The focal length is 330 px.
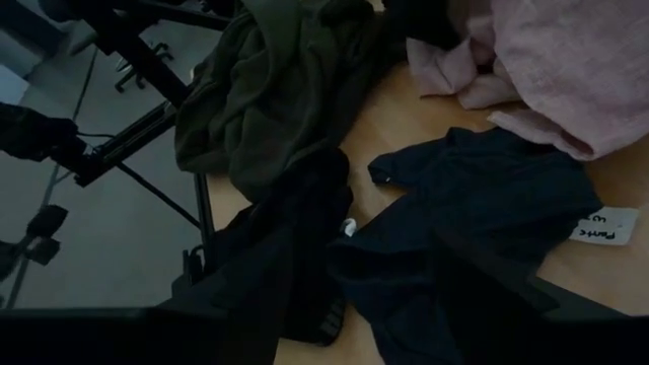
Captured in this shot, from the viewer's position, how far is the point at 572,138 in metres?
0.25

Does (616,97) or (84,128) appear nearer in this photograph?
(616,97)

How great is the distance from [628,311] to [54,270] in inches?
110.21

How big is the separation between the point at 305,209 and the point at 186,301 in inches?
10.54

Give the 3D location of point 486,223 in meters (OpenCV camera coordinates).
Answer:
(0.114, 0.028, 0.236)

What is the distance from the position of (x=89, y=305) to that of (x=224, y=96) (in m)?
1.91

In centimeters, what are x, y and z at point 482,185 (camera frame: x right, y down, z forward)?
(11.4, 0.0, 24.1)

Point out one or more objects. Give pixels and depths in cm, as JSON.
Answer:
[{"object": "small white label", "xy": [607, 225], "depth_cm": 24.9}]

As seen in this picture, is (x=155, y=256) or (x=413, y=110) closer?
(x=413, y=110)

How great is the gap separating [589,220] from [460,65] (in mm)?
190

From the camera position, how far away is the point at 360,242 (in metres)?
0.29

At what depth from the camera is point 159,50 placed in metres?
3.52

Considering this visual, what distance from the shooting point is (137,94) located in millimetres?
3166

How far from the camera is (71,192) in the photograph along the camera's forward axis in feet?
8.71

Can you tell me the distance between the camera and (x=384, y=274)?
0.885 feet

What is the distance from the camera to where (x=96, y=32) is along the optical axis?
514 mm

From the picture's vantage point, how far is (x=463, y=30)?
0.33 metres

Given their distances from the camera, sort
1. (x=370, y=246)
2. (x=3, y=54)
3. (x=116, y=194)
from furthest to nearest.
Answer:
(x=3, y=54), (x=116, y=194), (x=370, y=246)
